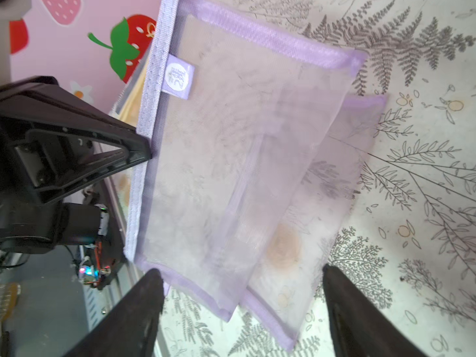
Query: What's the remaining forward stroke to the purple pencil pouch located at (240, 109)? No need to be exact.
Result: about 7 centimeters
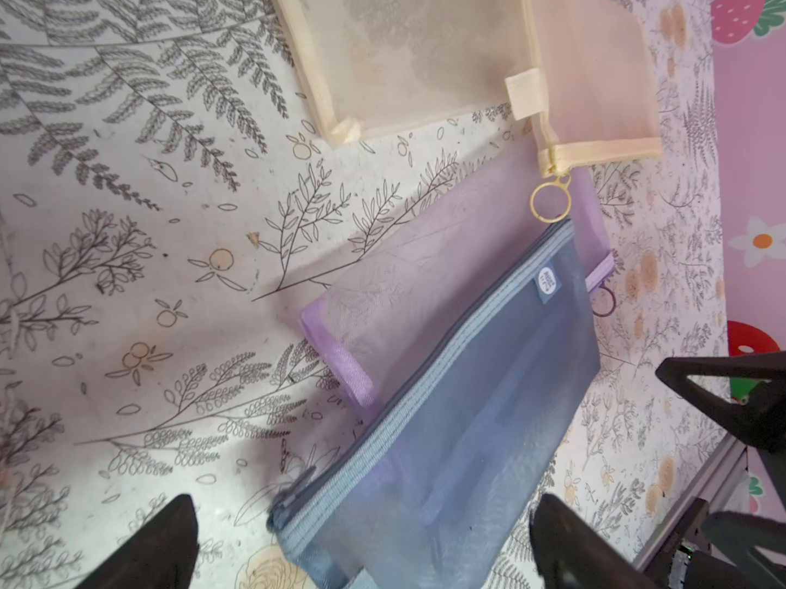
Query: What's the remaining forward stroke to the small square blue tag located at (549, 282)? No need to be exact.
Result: about 13 centimeters
